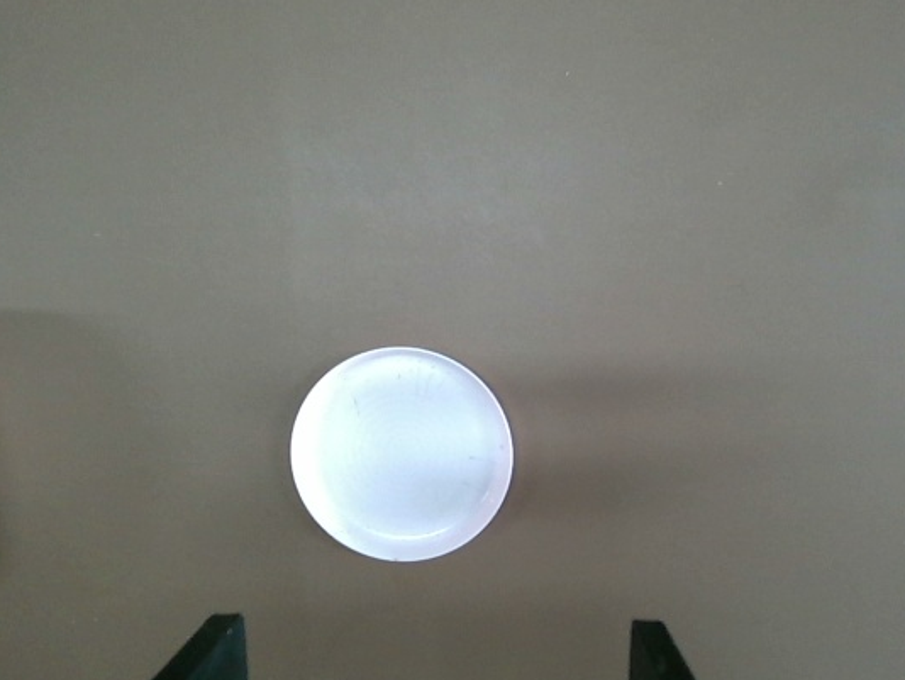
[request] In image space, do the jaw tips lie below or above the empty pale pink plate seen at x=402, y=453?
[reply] below
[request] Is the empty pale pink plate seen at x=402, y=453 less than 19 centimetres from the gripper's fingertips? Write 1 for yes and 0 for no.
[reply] 0
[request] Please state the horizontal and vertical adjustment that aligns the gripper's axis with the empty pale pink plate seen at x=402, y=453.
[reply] left: 5.8 centimetres, down: 3.5 centimetres
